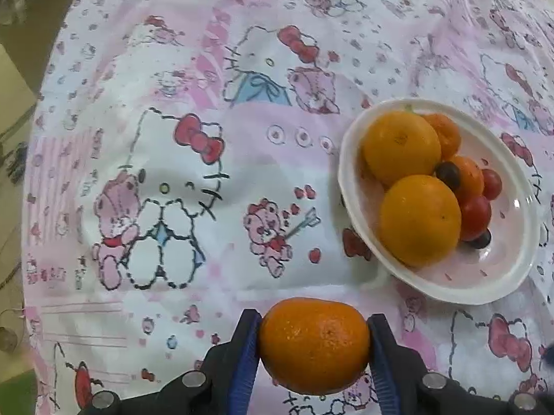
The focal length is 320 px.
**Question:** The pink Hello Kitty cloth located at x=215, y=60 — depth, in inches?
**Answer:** Approximately 9.8 in.

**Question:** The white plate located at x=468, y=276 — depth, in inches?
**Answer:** Approximately 9.2 in.

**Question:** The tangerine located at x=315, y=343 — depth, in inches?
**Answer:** Approximately 3.8 in.

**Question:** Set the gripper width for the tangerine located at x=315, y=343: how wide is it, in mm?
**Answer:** Approximately 38 mm.

